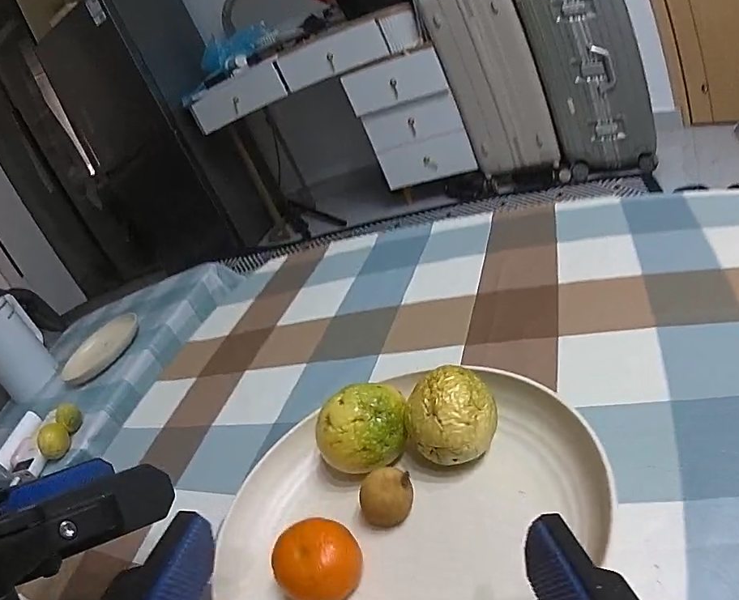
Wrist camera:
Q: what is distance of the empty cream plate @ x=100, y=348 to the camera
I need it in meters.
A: 0.890 m
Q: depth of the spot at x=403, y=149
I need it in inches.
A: 69.8 in
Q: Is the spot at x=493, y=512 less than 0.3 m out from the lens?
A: yes
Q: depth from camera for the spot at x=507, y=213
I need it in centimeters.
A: 49.3 cm
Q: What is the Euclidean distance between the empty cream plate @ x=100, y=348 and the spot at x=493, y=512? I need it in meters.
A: 0.902 m
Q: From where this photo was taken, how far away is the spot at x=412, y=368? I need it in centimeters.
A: 34.0 cm
